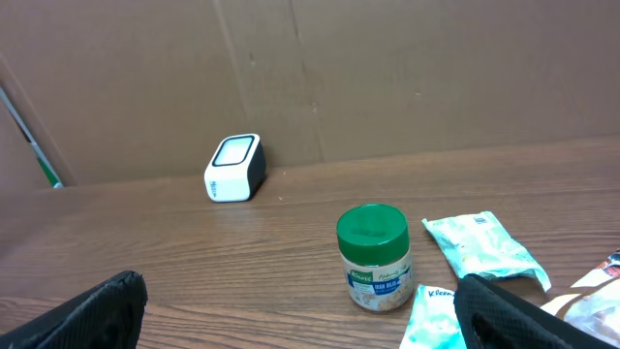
What's the horizontal offset of the teal packet at <480, 250> from the tool tip in this view in cm?
Answer:
right by 17.0 centimeters
how far do I still have to push forward to be even with the green-lidded jar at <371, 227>
Give it in cm.
Answer:
16.7 centimeters
Is the green-lidded jar left or right of the gripper, and by how much in cm?
Answer:
right by 5.7 centimeters
Forward distance along the gripper's pointing direction, fingertips to the teal packet at <480, 250> in cm?
Answer:
17.8 centimeters
